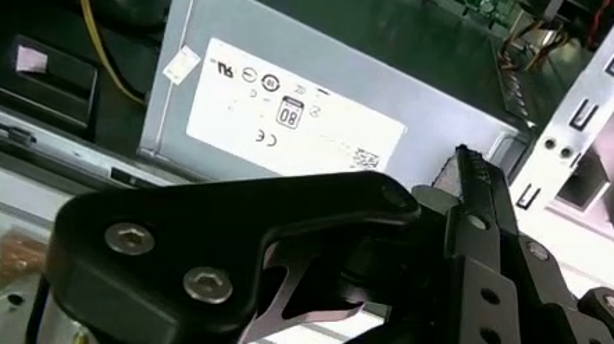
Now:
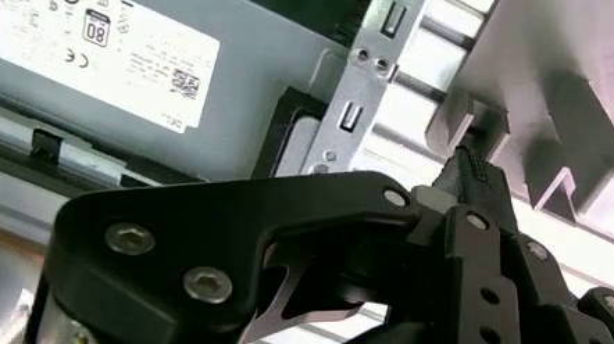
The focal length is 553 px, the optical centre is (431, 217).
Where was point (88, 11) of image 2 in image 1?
[284, 98]
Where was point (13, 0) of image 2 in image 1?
[217, 89]
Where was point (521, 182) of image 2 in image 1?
[605, 220]
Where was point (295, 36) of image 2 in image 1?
[476, 122]
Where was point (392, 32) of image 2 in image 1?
[580, 126]
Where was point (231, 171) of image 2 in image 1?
hidden
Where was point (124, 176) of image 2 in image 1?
hidden
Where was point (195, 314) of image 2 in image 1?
on the gripper
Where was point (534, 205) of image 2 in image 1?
out of view
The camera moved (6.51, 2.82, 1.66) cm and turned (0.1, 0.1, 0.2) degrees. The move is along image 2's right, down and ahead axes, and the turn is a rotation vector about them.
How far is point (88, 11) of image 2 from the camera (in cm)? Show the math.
In image 1: (284, 98)
Lens distortion: too large to triangulate
Estimated depth ~ 19.3 cm
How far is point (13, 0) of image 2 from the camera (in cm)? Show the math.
In image 1: (217, 89)
Lens distortion: too large to triangulate
Estimated depth ~ 19.1 cm
